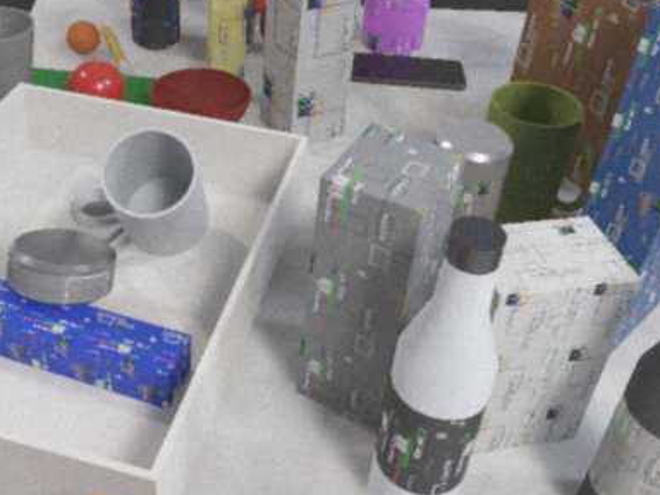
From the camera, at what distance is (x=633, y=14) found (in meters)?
0.812

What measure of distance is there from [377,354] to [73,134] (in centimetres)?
43.4

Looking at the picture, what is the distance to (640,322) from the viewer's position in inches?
30.43

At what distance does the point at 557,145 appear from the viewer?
2.664ft

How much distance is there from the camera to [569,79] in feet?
2.955

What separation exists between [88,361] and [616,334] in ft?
1.213

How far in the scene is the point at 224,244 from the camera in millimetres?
793

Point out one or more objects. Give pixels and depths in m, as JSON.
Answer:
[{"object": "can", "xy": [61, 267], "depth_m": 0.637}, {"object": "bowl", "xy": [201, 93], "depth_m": 0.974}, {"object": "box", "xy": [373, 265], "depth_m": 0.565}]

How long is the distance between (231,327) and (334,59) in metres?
0.369

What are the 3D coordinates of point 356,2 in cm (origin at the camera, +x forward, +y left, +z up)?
(86.5, -2.7, 24.6)

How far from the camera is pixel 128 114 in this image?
0.835 metres

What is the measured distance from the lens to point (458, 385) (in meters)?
0.504

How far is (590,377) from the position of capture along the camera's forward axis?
0.623 m

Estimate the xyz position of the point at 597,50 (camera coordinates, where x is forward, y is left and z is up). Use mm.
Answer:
(860, -258, 191)
